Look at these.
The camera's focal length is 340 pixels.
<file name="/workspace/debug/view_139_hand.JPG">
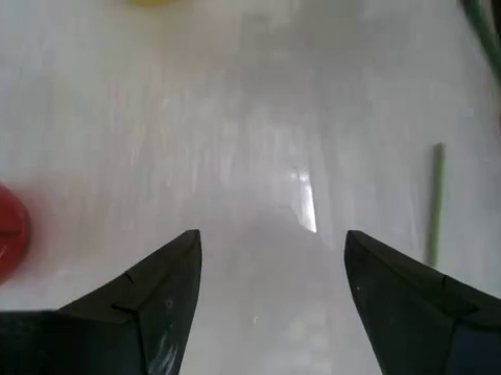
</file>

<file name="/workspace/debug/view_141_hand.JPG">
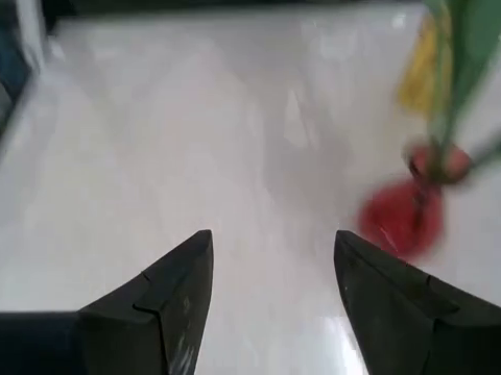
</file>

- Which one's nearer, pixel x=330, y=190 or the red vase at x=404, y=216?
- The red vase at x=404, y=216
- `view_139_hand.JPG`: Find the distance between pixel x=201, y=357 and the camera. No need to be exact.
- About 0.20 metres
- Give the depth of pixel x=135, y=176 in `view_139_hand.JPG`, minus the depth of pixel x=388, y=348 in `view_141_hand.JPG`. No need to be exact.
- 0.14 metres
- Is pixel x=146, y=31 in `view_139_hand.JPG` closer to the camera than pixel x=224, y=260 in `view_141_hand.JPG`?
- Yes
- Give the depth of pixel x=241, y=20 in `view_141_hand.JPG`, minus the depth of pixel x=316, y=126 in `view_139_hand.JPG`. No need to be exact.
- 0.31 metres
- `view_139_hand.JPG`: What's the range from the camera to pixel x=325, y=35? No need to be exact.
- About 0.23 metres
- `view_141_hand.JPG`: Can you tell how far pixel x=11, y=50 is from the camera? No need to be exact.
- About 1.19 metres
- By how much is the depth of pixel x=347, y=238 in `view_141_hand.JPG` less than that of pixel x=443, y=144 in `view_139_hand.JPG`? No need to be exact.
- 0.11 metres
